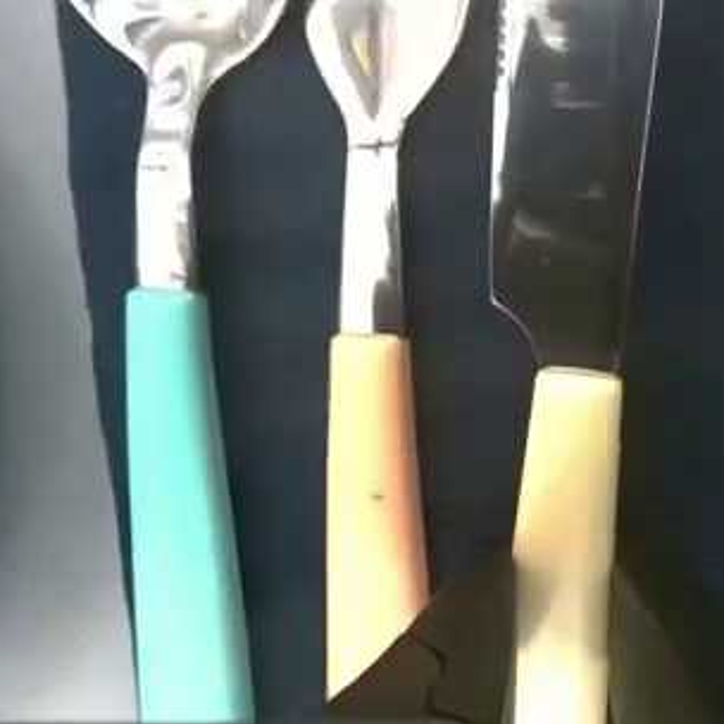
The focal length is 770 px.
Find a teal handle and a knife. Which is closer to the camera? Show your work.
Teal handle: pixel (191, 615), depth ≈ 11.8 cm
Knife: pixel (577, 44), depth ≈ 8.5 cm
Comparison: 8.5 < 11.8
Answer: knife
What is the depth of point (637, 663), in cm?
8.1
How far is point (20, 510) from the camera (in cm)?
14.8
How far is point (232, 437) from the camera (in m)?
0.116
